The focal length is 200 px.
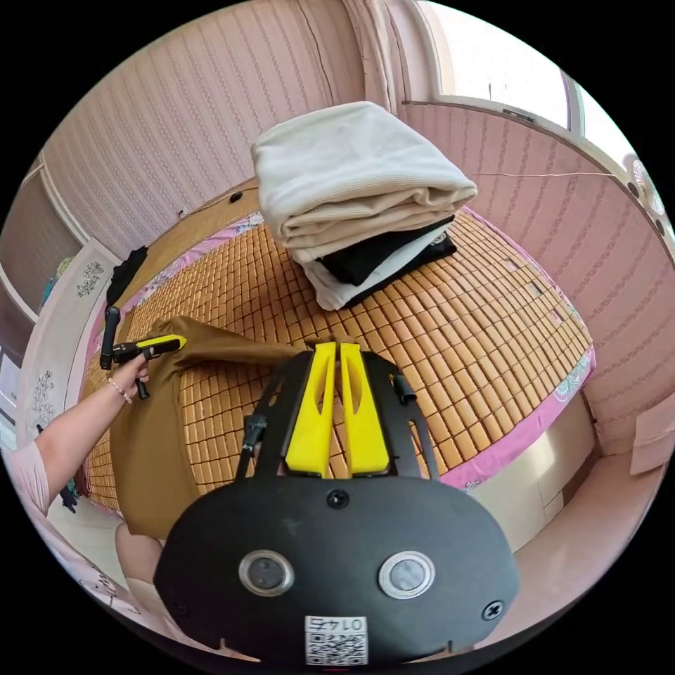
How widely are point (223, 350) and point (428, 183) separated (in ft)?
1.433

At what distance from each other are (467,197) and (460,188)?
48 mm

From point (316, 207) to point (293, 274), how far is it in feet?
0.940

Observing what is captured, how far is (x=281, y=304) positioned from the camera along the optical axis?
431 millimetres

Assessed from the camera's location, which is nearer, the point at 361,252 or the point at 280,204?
the point at 280,204

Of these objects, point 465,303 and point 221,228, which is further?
point 221,228

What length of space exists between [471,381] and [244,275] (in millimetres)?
602

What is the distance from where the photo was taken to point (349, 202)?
197 mm

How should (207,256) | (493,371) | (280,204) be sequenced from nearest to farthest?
(280,204), (493,371), (207,256)

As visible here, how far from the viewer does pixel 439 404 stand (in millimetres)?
273

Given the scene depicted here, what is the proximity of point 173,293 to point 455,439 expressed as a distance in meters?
0.947

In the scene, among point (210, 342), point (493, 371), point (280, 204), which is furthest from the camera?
point (210, 342)

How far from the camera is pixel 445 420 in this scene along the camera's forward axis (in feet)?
0.854

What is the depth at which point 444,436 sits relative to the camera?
25.1cm

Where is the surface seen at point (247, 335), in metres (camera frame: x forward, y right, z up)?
(0.408, -0.202, 0.017)

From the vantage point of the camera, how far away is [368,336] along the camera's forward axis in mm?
349

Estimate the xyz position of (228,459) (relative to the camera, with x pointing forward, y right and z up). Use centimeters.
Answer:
(29.0, -20.0, -21.0)

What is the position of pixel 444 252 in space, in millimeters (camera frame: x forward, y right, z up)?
(392, 243, 210)

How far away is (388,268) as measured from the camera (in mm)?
357

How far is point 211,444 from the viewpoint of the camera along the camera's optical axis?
308 millimetres

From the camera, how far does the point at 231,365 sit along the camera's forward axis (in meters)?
0.372

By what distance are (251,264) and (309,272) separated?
9.66 inches
